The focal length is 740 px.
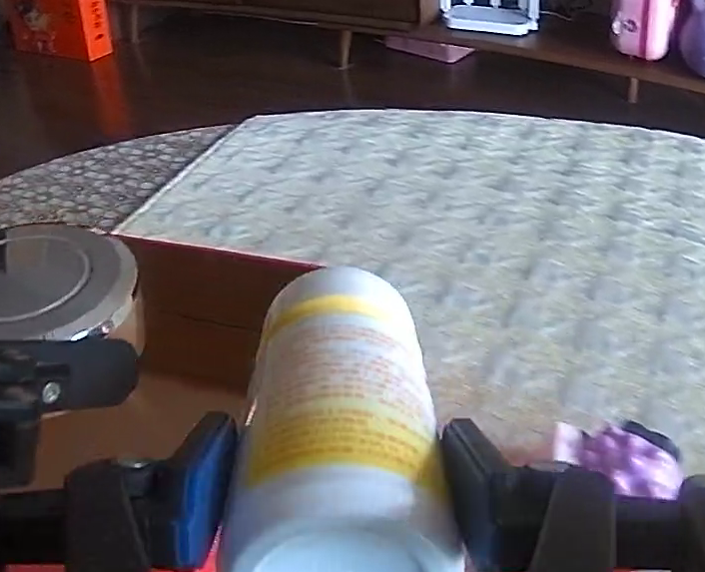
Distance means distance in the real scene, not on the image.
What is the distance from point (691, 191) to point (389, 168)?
0.769ft

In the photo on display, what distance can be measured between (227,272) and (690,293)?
0.907 ft

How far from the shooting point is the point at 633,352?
0.391 meters

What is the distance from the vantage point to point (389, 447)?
0.116 metres

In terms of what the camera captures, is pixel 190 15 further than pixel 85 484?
Yes

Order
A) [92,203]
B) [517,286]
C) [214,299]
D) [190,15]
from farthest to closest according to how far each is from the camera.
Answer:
[190,15]
[92,203]
[517,286]
[214,299]

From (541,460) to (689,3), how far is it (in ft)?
4.907

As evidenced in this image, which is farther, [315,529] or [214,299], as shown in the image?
[214,299]

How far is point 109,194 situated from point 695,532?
0.566 meters

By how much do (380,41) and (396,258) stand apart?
69.88 inches

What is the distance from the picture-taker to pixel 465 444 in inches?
4.71

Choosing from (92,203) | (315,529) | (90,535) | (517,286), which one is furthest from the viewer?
(92,203)

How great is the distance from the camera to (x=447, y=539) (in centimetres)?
10.6

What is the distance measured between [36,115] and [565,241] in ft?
6.212

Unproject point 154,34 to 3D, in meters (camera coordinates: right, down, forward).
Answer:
(-0.682, -0.862, 2.400)

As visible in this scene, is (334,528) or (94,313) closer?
(334,528)

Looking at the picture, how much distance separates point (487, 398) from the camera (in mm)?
373

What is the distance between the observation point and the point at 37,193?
59.0 centimetres

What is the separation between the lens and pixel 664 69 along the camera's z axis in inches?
60.52

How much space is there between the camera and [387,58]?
206.3 centimetres

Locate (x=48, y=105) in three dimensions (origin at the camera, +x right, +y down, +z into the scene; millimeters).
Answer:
(-897, -528, 2025)

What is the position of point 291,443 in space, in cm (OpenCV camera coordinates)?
(-1.0, 2.5, 11.7)

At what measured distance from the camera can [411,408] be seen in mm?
129
